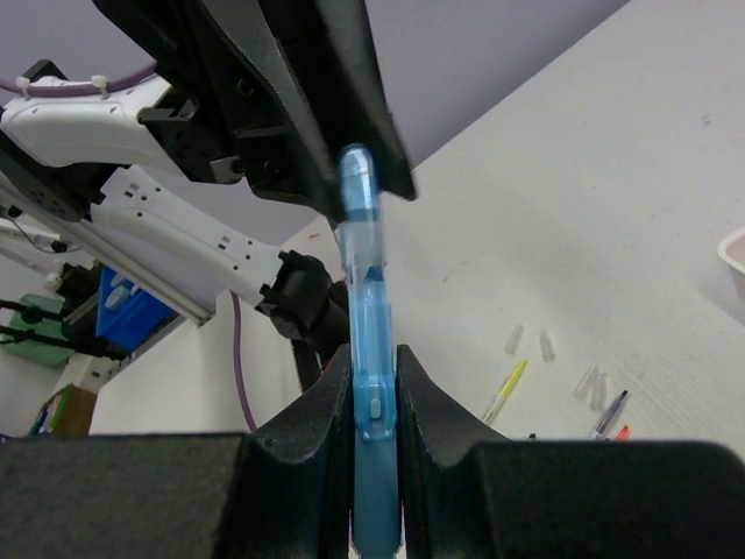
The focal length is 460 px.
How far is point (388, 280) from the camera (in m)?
0.651
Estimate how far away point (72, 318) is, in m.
1.407
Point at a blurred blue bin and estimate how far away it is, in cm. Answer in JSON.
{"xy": [122, 312], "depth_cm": 103.6}
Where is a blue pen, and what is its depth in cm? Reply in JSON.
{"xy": [364, 349], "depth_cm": 12.3}
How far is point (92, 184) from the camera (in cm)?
43.3
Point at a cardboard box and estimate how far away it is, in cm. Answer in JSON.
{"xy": [68, 411], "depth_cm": 216.6}
